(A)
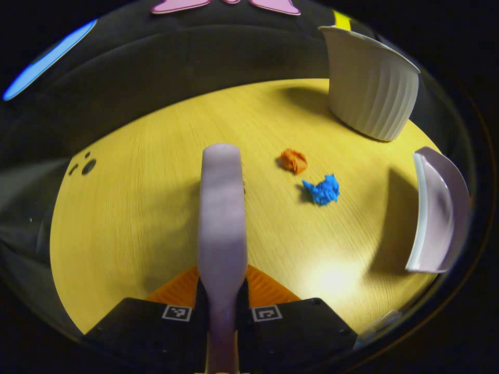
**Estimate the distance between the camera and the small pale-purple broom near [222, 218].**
It's roughly 11.4 centimeters from the lens.

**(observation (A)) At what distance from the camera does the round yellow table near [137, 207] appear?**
About 17.8 centimeters from the camera.

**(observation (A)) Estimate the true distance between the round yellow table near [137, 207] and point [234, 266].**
I get 16.0 centimeters.

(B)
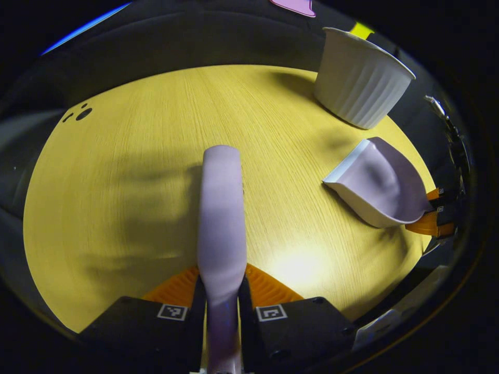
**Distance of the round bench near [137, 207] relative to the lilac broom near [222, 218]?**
The distance is about 10.5 centimeters.

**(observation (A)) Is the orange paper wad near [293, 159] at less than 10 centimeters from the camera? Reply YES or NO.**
NO

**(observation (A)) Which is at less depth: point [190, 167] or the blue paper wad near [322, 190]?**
The blue paper wad near [322, 190] is in front.

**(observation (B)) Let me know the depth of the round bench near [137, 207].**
It's roughly 14.4 centimeters from the lens.

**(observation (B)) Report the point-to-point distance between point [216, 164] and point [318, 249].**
That's roughly 13.8 centimeters.

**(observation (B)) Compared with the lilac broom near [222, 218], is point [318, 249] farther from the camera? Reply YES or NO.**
YES

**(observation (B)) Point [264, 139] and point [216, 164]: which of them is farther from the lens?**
point [264, 139]

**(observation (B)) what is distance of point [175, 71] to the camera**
Its depth is about 31.1 centimeters.

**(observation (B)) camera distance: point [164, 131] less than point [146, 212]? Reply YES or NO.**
NO

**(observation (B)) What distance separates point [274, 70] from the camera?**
Looks like 35.2 centimeters.

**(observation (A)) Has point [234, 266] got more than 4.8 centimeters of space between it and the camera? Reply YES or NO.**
YES

